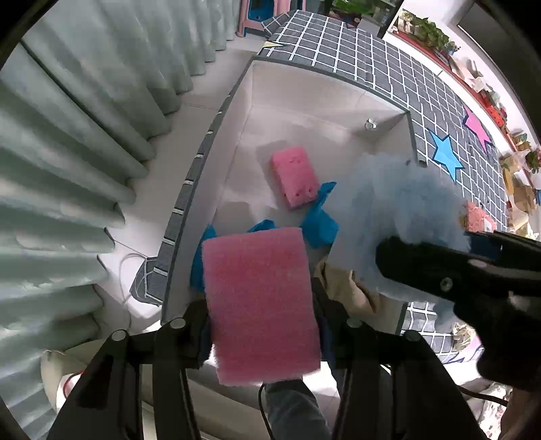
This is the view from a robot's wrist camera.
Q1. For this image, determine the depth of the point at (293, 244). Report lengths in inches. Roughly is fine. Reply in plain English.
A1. The distance from the camera to the point at (293, 244) is 3in.

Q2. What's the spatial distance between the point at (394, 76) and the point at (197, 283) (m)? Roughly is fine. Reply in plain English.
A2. distance from the point at (394, 76) to the point at (197, 283) is roughly 0.55m

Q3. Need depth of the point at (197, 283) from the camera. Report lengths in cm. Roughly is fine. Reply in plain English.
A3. From the viewpoint of this photo, the point at (197, 283) is 18cm away.

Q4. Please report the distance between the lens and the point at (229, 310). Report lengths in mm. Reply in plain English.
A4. The camera is separated from the point at (229, 310) by 79mm.

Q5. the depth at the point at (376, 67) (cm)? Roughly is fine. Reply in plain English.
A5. Seen from the camera, the point at (376, 67) lies at a depth of 30cm.

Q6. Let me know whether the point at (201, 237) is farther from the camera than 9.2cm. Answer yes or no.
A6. Yes

